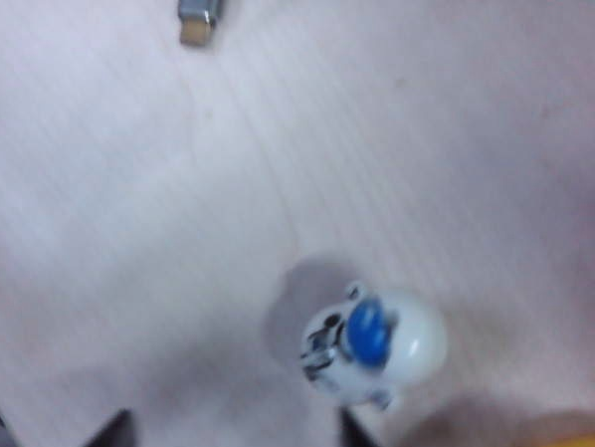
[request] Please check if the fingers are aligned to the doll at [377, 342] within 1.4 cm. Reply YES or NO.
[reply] NO
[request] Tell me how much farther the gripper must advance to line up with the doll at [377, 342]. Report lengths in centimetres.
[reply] 0.5 cm or so.
